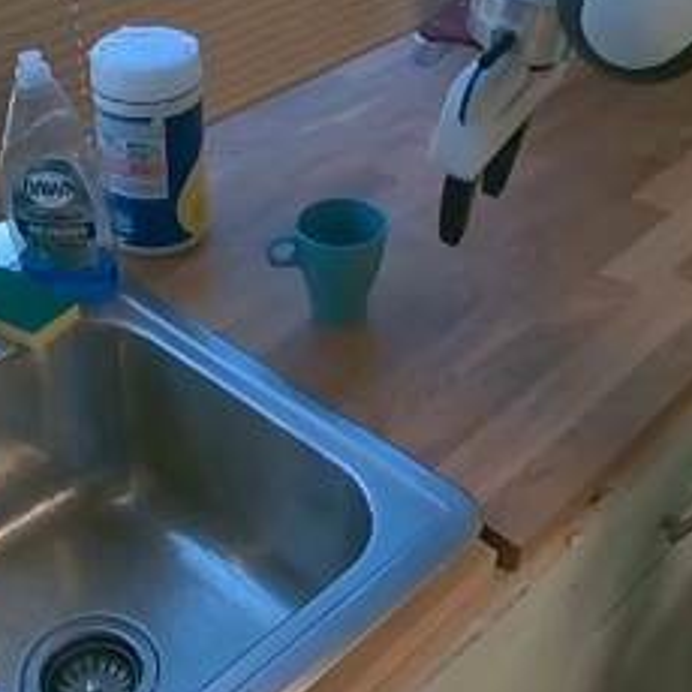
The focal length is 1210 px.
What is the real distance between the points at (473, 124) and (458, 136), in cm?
1.5
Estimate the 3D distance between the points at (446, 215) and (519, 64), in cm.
14.6
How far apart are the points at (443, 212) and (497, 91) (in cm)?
14.4
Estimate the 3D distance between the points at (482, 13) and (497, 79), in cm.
5.5
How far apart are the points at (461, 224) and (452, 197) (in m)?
0.027
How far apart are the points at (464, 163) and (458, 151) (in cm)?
1.0
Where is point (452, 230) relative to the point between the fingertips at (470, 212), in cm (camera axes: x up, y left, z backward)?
-1.3, 2.3, 4.5
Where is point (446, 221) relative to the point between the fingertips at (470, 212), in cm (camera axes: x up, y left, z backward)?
-0.6, 2.8, 4.7
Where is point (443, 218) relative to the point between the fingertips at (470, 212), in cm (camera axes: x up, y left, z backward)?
-0.3, 3.0, 4.7
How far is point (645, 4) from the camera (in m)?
0.716
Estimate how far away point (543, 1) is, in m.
0.843
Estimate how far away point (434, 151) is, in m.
0.878
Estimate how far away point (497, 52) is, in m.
0.853
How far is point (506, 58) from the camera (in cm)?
87.8
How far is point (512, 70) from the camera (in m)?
0.867
